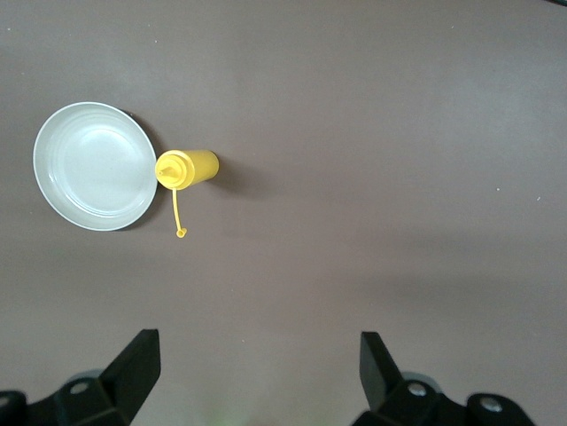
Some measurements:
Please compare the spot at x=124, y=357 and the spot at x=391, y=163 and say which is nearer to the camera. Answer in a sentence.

Weighing the spot at x=124, y=357 against the spot at x=391, y=163 for camera distance, the nearer is the spot at x=124, y=357.

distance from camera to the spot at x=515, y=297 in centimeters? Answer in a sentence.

The image puts the spot at x=515, y=297 at a depth of 56.1 centimetres.

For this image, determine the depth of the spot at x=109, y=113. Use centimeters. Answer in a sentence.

The camera is separated from the spot at x=109, y=113 by 51.8 centimetres.

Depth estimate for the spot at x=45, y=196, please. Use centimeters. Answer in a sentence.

The camera sees the spot at x=45, y=196 at a depth of 54.2 centimetres.

